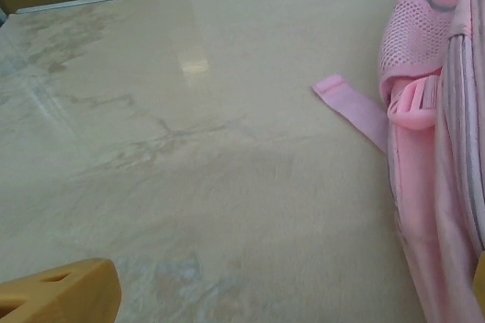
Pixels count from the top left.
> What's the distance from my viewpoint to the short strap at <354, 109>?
25.2 centimeters
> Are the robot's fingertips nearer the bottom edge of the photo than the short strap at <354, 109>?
Yes
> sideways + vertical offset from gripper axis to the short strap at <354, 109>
Right 4.3 centimeters, down 2.0 centimeters
